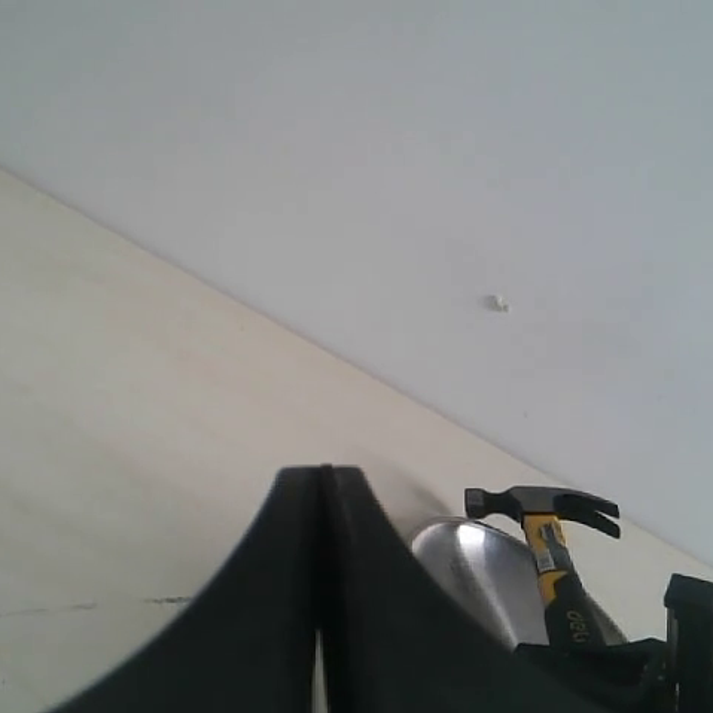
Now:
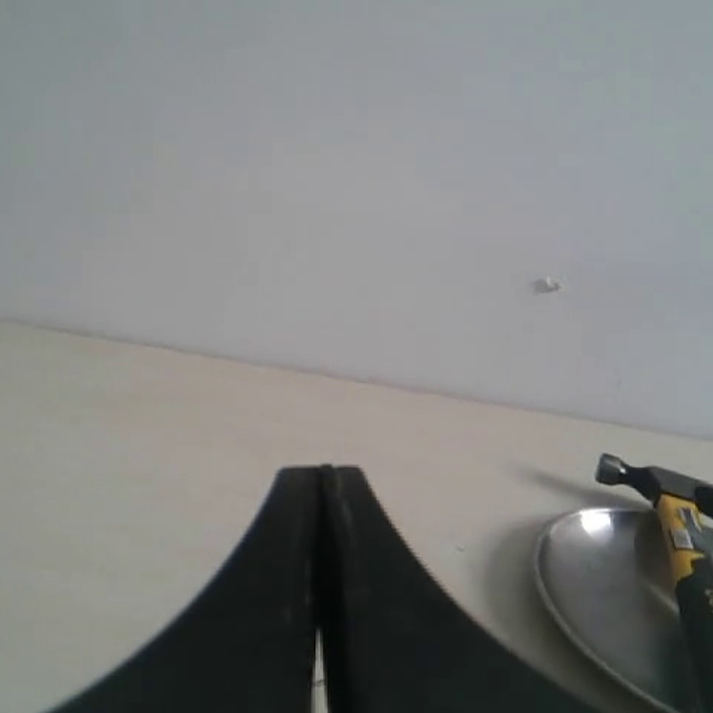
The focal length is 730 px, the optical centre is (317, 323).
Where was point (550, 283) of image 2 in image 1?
[500, 302]
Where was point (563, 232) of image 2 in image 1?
[530, 262]
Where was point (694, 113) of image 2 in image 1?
[687, 196]
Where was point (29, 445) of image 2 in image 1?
out of view
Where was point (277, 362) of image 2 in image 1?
[219, 288]
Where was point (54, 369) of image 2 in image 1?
out of view
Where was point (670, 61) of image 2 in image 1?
[685, 140]
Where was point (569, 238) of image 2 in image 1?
[533, 269]
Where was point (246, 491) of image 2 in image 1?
[156, 401]
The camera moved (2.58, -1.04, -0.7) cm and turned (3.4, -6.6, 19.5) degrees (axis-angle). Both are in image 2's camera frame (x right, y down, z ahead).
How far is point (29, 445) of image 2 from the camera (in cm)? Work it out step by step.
Same point in image 1: out of view, so can't triangulate
Depth ≈ 52.6 cm
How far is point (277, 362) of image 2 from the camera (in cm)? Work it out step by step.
Same point in image 1: (219, 288)
Lens distortion: small
Without the rotation = (219, 288) rotated by (-3.4, 6.6, -19.5) degrees = (303, 351)
Parallax in x = 303 − 277 = 26 px
Pixels from centre = 303 − 317 = -14 px
Depth = (focal length × move right − pixels from centre × move ahead) ÷ parallax = (730 × 2.58 − (-14) × (-0.7)) ÷ 26 = (1883.4 − 9.8) ÷ 26 = 1873.6 ÷ 26 = 72.1 cm
